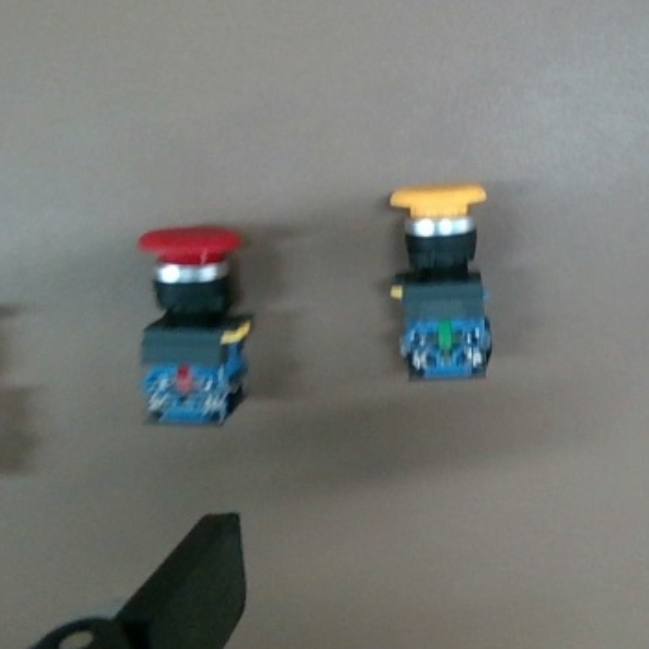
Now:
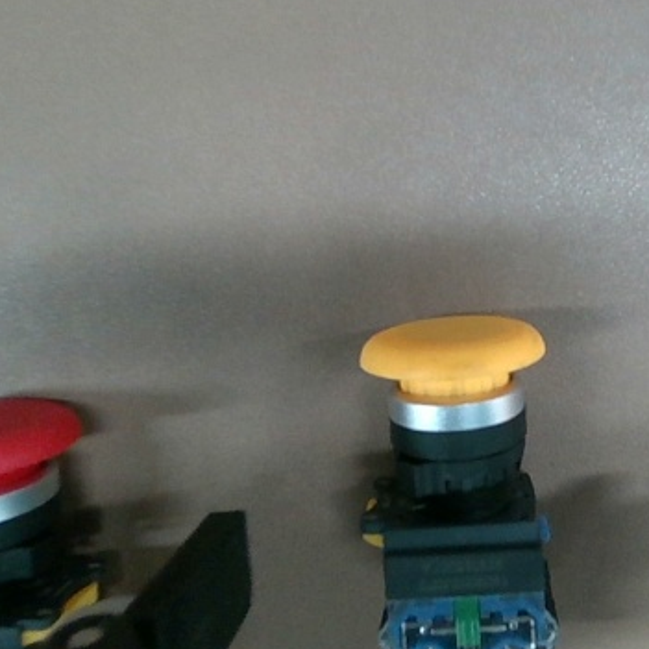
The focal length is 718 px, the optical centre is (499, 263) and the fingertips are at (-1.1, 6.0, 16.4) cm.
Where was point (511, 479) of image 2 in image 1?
[468, 264]
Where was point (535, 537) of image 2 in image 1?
[480, 293]
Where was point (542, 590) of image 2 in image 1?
[482, 318]
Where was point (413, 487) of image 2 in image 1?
[417, 264]
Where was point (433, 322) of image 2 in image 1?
[427, 184]
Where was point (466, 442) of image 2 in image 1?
[444, 242]
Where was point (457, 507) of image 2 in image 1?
[439, 274]
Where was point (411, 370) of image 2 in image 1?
[416, 202]
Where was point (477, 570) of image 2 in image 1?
[450, 307]
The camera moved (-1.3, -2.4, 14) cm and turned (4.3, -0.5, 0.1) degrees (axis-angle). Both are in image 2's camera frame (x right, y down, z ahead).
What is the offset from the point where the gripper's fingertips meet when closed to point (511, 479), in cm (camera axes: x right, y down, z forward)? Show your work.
Match in image 1: (468, 264)
Lens distortion: small
Without the rotation = (468, 264) rotated by (-4.3, 0.5, -0.1) degrees = (474, 318)
Disparity in y = 318 - 479 = -161 px
Pixels from centre = 318 - 263 = 55 px
Depth = (focal length * move down - pixels from centre * move ahead) / disparity = (718 * (-2.4) - 55 * 14) / (-161) = (-1723.2 - 770) / (-161) = -2493.2 / (-161) = 15.5 cm
Right of the camera = (x - centre x) * depth / focal length = (511 - 499) * 15.5 / 718 = 0.3 cm
Down from the camera = (y - centre y) * depth / focal length = (479 - 263) * 15.5 / 718 = 4.7 cm
From the fingertips = (right, down, depth) - fingertips = (0.3, 4.7, 15.5) - (-1.1, 6.0, 16.4) = (1.4, -1.3, -0.9) cm
If I closed now, would that point be between the fingertips? maybe
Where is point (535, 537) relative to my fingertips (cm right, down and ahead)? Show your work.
Match in image 1: (480, 293)
Lens distortion: small
Without the rotation = (480, 293) rotated by (-4.3, 0.5, -0.1) degrees = (486, 347)
Disparity in y = 347 - 537 = -190 px
Pixels from centre = 347 - 263 = 84 px
Depth = (focal length * move down - pixels from centre * move ahead) / disparity = (718 * (-2.4) - 84 * 14) / (-190) = (-1723.2 - 1176) / (-190) = -2899.2 / (-190) = 15.3 cm
Right of the camera = (x - centre x) * depth / focal length = (535 - 499) * 15.3 / 718 = 0.8 cm
Down from the camera = (y - centre y) * depth / focal length = (537 - 263) * 15.3 / 718 = 5.8 cm
From the fingertips = (right, down, depth) - fingertips = (0.8, 5.8, 15.3) - (-1.1, 6.0, 16.4) = (1.9, -0.2, -1.1) cm
If I closed now, would that point be between the fingertips? yes
